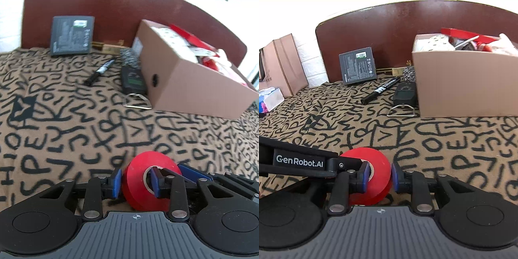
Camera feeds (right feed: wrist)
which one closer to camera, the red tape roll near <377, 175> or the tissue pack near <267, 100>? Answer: red tape roll
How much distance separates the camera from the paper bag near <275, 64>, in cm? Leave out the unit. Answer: 40.6
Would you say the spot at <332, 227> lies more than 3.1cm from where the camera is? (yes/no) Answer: yes
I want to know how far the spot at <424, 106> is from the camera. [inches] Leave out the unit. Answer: 9.6
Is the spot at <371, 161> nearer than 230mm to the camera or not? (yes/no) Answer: yes
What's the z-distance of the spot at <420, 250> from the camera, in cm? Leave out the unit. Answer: 3.5
